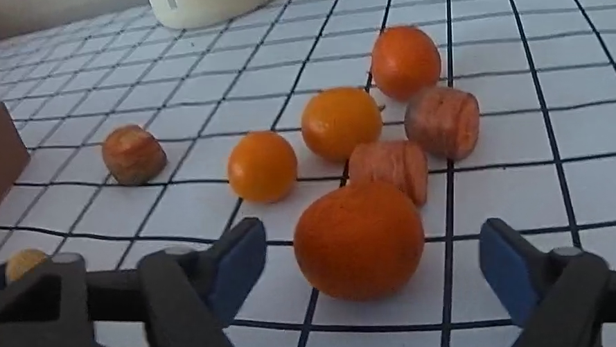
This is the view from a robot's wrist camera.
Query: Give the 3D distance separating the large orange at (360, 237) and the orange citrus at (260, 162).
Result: ~7.7 centimetres
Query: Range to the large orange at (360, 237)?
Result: Roughly 15.2 centimetres.
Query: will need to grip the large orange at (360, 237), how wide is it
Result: I'd say 4.2 centimetres.
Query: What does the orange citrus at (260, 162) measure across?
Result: I'd say 3.1 centimetres.
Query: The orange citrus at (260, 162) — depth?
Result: Its depth is about 21.3 centimetres.
